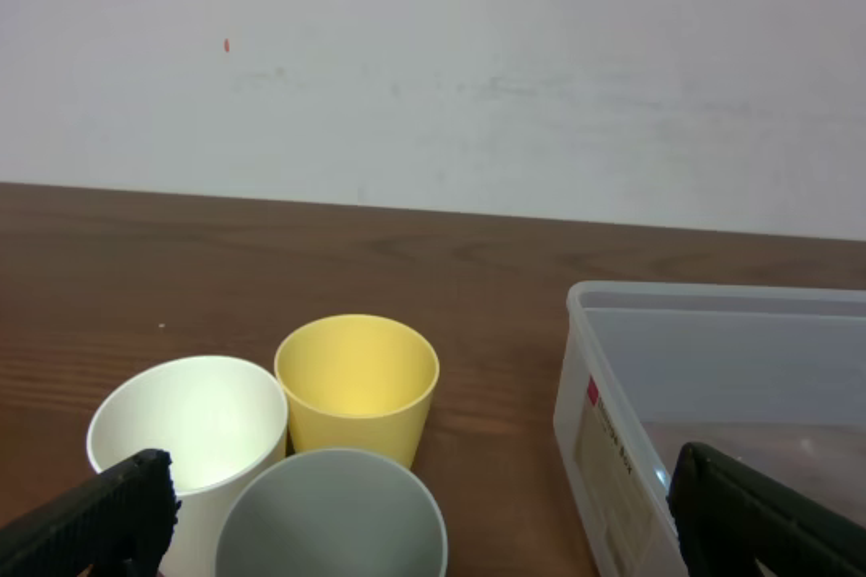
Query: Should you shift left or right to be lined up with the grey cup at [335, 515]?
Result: left
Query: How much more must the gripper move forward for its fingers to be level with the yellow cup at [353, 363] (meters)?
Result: about 0.169m
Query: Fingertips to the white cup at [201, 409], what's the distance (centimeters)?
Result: about 18.4cm
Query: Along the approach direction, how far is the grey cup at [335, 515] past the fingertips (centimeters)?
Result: about 8.4cm
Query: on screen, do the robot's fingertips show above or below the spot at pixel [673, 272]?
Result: below
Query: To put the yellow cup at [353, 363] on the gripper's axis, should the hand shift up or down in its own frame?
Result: down
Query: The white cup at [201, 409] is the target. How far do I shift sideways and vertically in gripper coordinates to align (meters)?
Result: left: 0.101m, down: 0.089m
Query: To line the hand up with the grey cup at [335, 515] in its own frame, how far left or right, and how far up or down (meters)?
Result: left: 0.032m, down: 0.110m
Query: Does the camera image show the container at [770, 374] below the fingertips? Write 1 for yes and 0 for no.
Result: 0
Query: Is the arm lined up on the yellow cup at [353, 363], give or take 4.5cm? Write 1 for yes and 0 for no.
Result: 0
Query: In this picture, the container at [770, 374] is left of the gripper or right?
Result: right
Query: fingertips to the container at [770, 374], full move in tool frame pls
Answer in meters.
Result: right: 0.235m, down: 0.128m, forward: 0.211m
